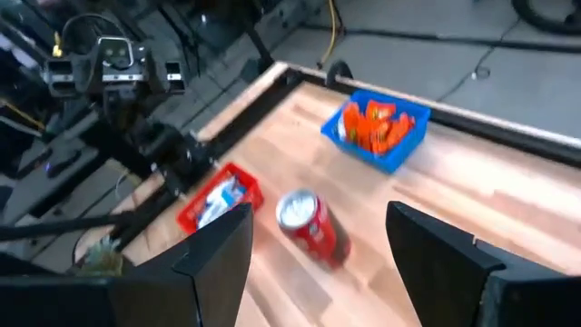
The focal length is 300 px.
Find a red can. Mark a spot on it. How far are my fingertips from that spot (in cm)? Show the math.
Where the fingertips would meet: pixel (325, 213), depth ≈ 10.9 cm
Red can: pixel (310, 225), depth ≈ 34.1 cm
Forward = object depth - fingertip depth = 34.1 - 10.9 = 23.2 cm
Right of the fingertips ≈ 0.5 cm
Down from the fingertips ≈ 5.3 cm
Straight-line distance = sqrt(forward^2 + right^2 + down^2) = sqrt(23.2^2 + 0.5^2 + 5.3^2) = 23.8 cm
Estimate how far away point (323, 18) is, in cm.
312.0
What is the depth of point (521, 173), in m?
0.384
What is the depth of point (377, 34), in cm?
244.5
